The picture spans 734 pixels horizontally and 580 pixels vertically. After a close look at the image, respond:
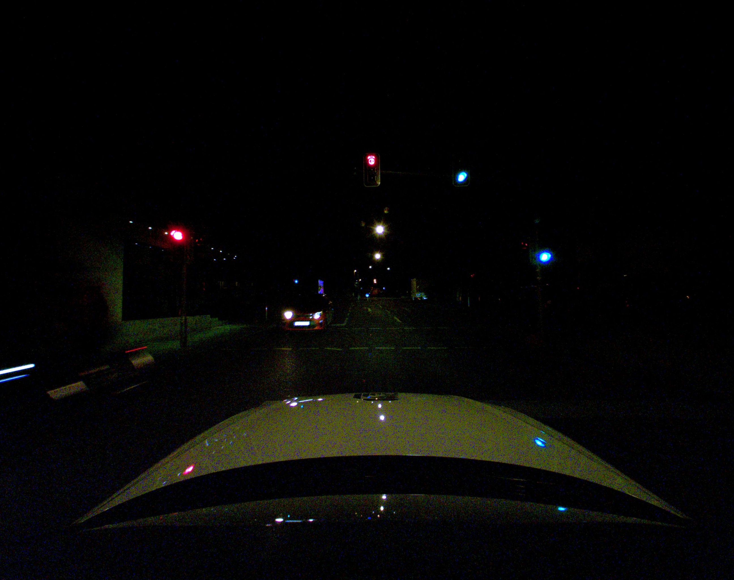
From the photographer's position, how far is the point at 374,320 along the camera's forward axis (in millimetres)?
14657

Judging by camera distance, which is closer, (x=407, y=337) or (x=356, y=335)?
(x=407, y=337)

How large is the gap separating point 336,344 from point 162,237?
6.06m

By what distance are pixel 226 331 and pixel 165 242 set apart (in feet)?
11.8

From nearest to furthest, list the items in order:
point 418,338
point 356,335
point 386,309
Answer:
1. point 418,338
2. point 356,335
3. point 386,309

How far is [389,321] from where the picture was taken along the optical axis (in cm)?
1366

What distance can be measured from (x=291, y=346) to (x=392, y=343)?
2.90 m

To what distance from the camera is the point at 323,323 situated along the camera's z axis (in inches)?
412

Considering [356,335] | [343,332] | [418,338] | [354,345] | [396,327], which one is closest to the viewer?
[354,345]

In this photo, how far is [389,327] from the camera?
37.4ft

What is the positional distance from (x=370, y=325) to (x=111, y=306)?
367 inches

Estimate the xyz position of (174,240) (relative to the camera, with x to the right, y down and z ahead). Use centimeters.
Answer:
(-624, -148, 867)

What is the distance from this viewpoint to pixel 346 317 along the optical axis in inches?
643

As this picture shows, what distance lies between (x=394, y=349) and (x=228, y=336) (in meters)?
5.82

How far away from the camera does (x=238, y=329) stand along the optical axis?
10.9m

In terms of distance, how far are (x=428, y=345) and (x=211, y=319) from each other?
9.23 meters

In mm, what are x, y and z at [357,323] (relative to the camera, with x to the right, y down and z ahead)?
(-718, 1667, 13131)

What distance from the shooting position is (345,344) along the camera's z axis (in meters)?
7.92

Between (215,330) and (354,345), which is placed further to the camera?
(215,330)

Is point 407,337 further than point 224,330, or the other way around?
point 224,330

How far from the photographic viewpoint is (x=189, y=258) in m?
7.84

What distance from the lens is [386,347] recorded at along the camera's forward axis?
732cm

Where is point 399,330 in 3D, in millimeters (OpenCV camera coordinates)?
(1046, 1596, 10563)
